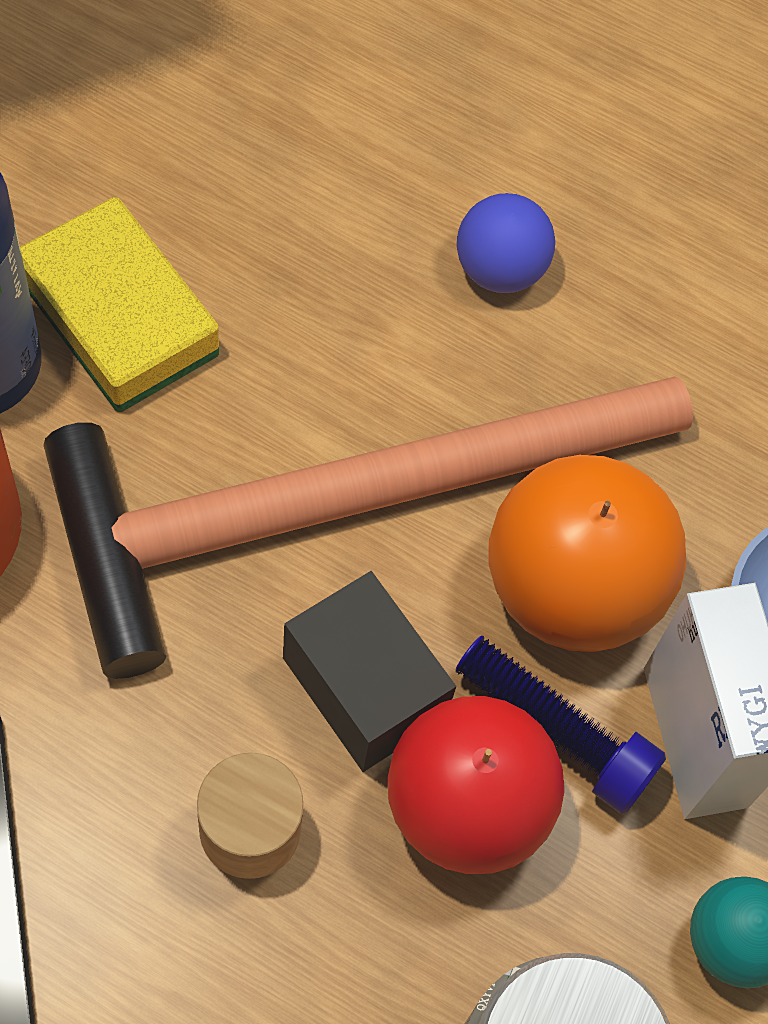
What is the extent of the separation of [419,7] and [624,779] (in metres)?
0.425

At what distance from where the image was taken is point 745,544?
79.5 cm

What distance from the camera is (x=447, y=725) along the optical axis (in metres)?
0.686

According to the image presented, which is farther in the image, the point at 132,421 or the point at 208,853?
the point at 132,421

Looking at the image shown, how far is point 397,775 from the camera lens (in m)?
0.690

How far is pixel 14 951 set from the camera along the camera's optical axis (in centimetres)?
68.9

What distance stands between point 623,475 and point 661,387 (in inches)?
3.46

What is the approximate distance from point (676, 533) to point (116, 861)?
10.35 inches

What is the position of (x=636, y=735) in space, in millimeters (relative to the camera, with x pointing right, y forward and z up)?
(103, 725, -91)

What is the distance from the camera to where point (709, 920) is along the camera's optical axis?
0.686 m

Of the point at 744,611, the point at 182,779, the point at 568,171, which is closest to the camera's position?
the point at 744,611

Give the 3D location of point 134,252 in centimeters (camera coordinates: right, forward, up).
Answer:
(-11.3, 80.7, 11.8)

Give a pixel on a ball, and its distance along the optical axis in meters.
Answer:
[733,931], 0.679 meters

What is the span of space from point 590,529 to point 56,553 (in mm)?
233

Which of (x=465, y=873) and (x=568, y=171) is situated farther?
(x=568, y=171)

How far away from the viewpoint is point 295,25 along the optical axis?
0.903m

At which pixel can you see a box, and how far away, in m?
(714, 699), 0.674 m

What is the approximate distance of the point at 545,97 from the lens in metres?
0.894

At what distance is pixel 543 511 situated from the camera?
2.349ft
